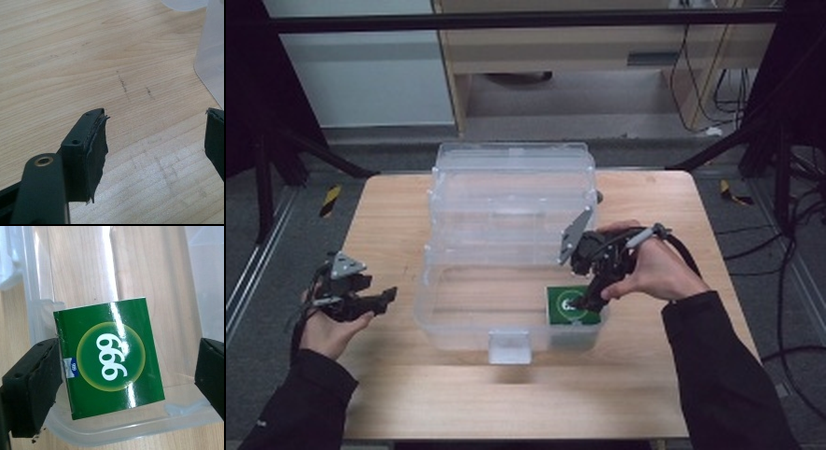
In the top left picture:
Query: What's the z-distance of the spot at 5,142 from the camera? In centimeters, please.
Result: about 19.5 centimeters
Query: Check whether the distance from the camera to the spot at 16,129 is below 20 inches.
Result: yes
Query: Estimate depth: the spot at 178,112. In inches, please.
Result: about 7.1 inches
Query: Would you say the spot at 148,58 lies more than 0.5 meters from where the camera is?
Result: no
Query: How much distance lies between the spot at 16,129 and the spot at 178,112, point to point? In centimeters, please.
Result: about 15.2 centimeters
